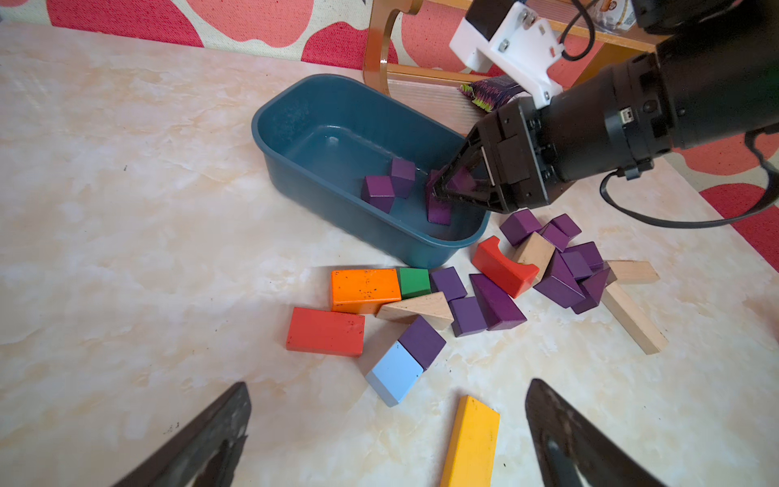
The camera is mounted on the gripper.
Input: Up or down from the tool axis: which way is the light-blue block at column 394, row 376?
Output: down
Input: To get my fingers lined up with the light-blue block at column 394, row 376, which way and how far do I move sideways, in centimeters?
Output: right by 0.7
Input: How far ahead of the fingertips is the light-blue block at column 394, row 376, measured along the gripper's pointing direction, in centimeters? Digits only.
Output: 7.4
